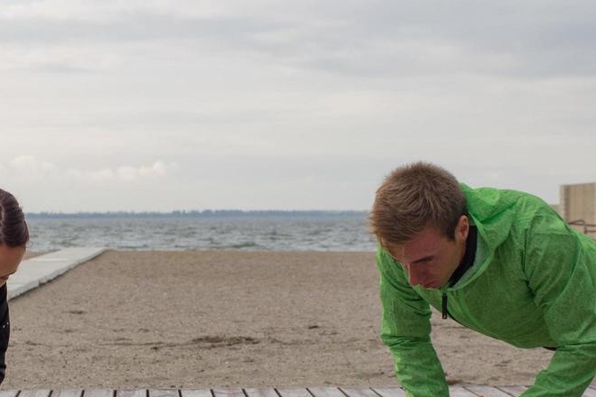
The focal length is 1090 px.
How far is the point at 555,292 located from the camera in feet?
13.4

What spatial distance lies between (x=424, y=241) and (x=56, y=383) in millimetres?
4446

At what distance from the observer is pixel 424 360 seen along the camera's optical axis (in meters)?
4.46

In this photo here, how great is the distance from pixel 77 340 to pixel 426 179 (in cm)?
683

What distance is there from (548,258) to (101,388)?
12.2 ft

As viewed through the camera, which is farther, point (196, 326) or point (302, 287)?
point (302, 287)

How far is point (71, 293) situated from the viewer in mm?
15487

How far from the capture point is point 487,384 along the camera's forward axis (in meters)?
6.88

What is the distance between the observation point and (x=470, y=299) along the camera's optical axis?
4.18m

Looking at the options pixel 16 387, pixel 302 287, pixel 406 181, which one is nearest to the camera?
pixel 406 181

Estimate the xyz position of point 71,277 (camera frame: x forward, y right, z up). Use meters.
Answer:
(19.07, -4.01, -1.39)

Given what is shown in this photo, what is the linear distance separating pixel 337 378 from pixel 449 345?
2407 millimetres

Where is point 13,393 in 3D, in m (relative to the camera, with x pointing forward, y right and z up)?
(6.18, -1.65, -1.14)

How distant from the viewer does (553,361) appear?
412 centimetres

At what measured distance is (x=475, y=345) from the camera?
10.2 m

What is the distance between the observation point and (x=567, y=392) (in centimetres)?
407

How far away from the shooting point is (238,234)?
75.5 meters

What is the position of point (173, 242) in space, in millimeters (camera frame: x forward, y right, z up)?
(54378, -6240, -2218)

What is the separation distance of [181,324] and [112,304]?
98.5 inches

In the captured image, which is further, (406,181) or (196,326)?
(196,326)

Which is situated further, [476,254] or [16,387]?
[16,387]

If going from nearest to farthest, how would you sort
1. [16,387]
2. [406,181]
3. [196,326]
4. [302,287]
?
[406,181]
[16,387]
[196,326]
[302,287]

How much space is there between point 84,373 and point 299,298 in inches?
295
